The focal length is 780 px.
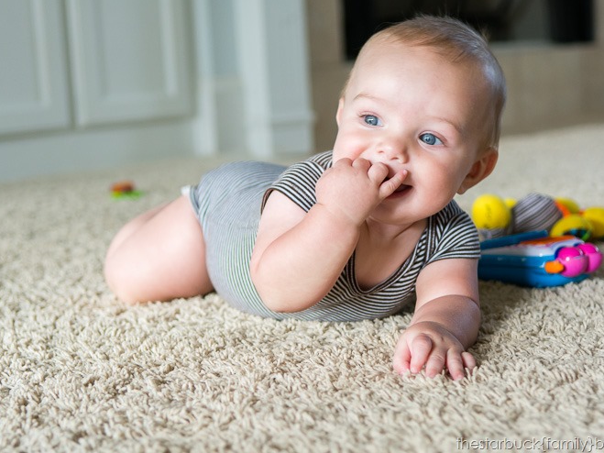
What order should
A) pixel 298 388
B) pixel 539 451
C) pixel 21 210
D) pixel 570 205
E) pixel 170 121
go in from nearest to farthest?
pixel 539 451, pixel 298 388, pixel 570 205, pixel 21 210, pixel 170 121

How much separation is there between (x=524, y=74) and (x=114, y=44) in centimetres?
169

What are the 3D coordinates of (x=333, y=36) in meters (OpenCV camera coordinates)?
(0.10, -0.63, 2.58)

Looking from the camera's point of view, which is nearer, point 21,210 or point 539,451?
point 539,451

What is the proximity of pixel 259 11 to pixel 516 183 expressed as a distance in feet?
3.50

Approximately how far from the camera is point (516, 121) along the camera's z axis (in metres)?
3.21

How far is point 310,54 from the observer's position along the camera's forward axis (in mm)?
2562

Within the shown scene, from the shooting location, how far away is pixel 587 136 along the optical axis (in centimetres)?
244

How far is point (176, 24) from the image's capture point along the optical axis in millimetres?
2406

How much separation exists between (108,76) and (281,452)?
1.93 m

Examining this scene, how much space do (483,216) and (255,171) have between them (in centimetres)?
32

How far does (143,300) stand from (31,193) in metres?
1.02

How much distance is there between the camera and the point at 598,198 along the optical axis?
141 cm

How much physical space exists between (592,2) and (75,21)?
7.32 feet

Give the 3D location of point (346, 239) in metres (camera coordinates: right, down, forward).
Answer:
(0.04, 0.01, 0.66)

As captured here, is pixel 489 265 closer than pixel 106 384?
No

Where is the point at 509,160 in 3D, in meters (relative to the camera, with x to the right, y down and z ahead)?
(0.54, -0.17, 2.04)

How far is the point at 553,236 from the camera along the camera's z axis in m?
0.99

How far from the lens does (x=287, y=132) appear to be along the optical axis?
2.44 metres

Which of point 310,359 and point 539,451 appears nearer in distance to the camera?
point 539,451

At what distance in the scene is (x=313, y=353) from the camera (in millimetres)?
699

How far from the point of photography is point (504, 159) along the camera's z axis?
2.06 metres

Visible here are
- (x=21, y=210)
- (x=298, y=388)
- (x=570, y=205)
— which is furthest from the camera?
(x=21, y=210)
